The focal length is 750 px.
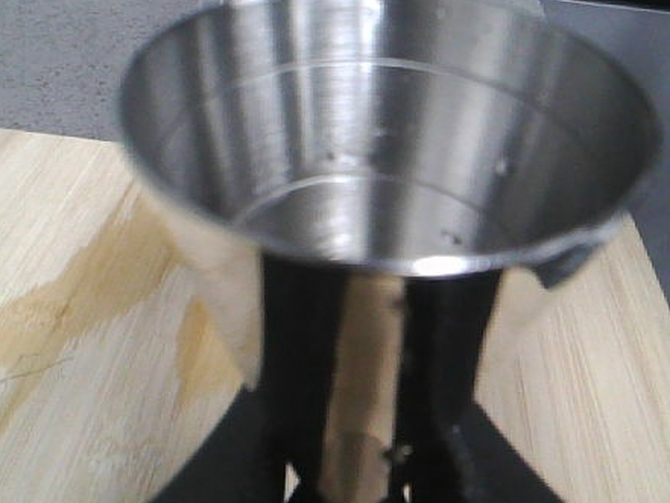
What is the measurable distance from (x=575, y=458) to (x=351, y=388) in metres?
0.16

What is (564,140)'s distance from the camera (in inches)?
3.97

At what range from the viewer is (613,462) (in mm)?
216

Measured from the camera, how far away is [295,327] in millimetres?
70

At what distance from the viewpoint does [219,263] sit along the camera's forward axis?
6.9 cm

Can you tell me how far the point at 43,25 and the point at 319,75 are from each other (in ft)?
1.26

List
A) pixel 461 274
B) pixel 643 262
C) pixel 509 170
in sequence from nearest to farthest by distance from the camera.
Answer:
1. pixel 461 274
2. pixel 509 170
3. pixel 643 262

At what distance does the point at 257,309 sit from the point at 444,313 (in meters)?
0.02

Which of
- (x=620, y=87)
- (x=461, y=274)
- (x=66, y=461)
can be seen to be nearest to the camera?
(x=461, y=274)

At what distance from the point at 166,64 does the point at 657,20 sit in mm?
793

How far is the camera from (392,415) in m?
0.08

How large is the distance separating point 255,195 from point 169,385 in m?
0.12

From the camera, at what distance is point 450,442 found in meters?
0.09

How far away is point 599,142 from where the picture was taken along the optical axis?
0.10 meters

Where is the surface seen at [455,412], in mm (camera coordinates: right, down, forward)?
(14, 18, 85)

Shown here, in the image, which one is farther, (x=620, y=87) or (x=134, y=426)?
(x=134, y=426)

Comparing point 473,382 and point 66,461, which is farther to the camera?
point 66,461

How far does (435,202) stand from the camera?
12.0 centimetres

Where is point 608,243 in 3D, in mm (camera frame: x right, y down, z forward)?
(108, -3, 295)

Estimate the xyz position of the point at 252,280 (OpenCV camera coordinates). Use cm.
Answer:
(-0.7, 0.3, 6.8)

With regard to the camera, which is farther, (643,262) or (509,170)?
(643,262)

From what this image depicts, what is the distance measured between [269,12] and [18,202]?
21.1cm

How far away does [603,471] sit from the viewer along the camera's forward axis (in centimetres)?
21.3
